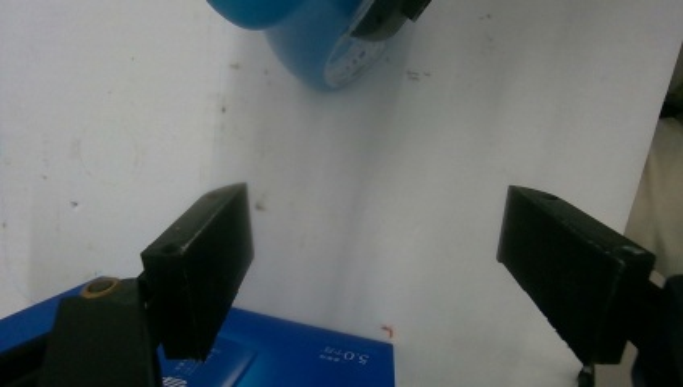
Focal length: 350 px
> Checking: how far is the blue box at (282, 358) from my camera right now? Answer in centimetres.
Approximately 22.4 centimetres
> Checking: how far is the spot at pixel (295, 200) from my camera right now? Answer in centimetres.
Approximately 25.7 centimetres
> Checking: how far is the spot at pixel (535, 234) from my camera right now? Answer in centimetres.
Approximately 8.5 centimetres
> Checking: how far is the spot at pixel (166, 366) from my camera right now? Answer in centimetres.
Approximately 19.7 centimetres
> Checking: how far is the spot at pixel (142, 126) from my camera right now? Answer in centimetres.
Approximately 26.2 centimetres
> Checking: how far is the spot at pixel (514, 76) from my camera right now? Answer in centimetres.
Approximately 23.0 centimetres
